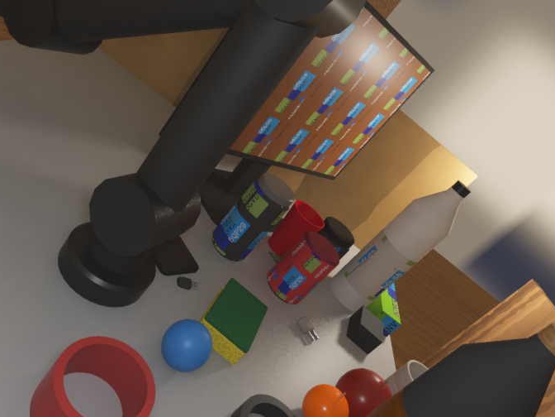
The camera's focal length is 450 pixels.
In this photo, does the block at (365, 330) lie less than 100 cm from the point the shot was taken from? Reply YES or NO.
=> YES
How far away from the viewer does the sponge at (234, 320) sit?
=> about 58.0 cm
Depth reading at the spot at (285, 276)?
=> about 73.5 cm
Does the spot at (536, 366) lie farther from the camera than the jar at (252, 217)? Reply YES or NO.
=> NO
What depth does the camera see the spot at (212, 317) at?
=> about 55.8 cm
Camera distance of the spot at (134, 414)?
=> about 40.2 cm
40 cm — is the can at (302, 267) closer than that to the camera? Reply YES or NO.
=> NO
